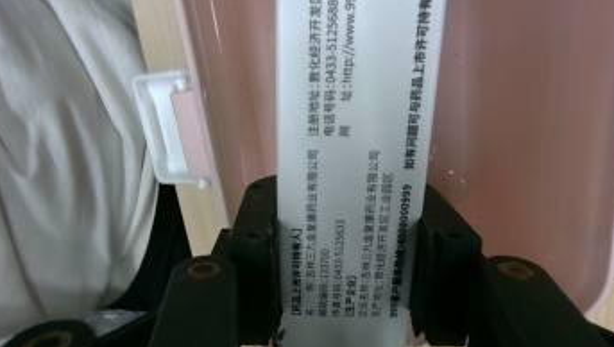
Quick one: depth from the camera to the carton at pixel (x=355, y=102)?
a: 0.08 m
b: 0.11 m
a: 0.08 m
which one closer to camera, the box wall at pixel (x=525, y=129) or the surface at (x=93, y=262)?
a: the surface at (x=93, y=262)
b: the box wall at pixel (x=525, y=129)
b: the box wall at pixel (x=525, y=129)
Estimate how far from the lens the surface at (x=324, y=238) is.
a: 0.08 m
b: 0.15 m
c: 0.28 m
a: 0.08 m
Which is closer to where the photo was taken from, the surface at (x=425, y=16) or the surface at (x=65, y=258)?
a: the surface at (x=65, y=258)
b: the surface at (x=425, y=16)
b: the surface at (x=425, y=16)
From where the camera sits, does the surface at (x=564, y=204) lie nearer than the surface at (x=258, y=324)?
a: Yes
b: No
b: No
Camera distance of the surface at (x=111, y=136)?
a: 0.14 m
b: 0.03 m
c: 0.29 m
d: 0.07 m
c: 0.29 m
